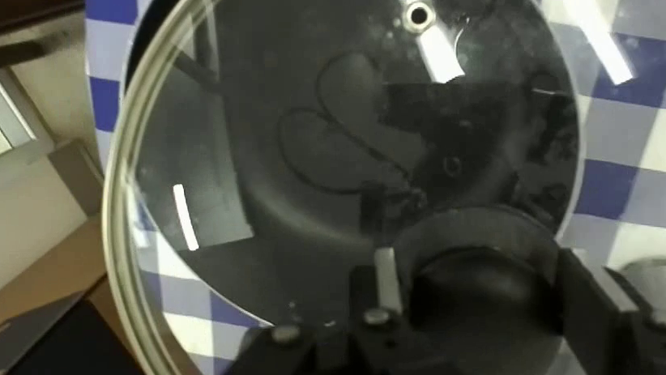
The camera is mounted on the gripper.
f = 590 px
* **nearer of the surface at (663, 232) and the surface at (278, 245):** the surface at (278, 245)
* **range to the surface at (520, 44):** 8 inches
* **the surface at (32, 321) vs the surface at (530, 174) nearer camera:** the surface at (530, 174)
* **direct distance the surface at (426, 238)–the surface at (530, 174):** 2 inches
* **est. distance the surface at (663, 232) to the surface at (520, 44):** 11 inches
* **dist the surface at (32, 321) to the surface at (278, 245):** 28 inches
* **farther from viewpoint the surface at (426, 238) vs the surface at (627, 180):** the surface at (627, 180)
